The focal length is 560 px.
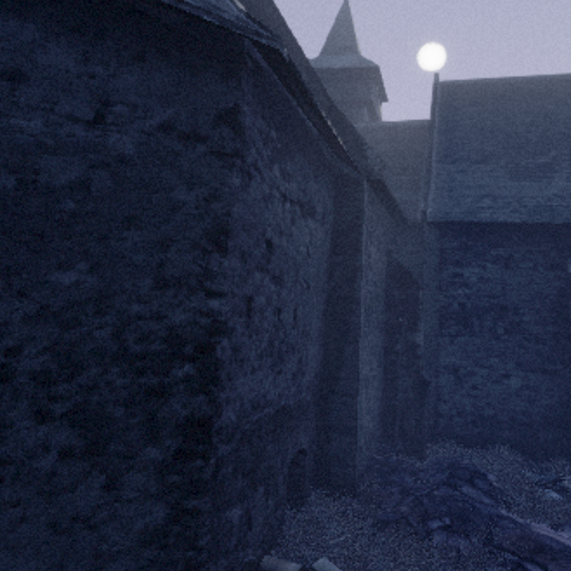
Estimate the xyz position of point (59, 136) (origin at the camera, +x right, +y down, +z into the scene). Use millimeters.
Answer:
(-2374, -1573, 5600)

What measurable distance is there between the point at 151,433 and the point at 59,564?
1.37 metres

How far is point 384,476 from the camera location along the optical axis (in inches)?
513

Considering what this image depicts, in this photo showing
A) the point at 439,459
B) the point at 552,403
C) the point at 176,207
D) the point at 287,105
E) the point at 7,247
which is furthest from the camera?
the point at 552,403

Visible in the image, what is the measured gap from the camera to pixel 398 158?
20742mm

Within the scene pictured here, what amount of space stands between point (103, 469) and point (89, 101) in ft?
12.5

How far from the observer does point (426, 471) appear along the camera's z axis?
14.0 m

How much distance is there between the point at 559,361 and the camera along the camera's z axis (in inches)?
661

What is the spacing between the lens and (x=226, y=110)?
6.62 m

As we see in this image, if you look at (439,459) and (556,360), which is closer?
(439,459)

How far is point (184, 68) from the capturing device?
6320 mm

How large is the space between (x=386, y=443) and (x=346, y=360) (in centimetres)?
477

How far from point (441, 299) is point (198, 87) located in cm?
1311

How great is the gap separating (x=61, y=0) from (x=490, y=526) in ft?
35.3

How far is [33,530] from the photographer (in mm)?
5626

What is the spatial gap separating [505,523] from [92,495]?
806 centimetres

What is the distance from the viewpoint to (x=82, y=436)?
583cm

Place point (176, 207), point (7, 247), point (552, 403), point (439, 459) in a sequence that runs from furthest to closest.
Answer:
point (552, 403) → point (439, 459) → point (176, 207) → point (7, 247)

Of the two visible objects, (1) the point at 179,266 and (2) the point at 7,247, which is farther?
(1) the point at 179,266

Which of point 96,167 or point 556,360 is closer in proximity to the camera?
point 96,167

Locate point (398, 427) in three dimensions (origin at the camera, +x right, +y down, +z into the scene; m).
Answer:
(3.01, 3.67, 15.89)

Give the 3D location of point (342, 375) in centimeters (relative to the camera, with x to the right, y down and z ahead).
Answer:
(119, 180, 1224)

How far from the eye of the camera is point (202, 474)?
6526 mm
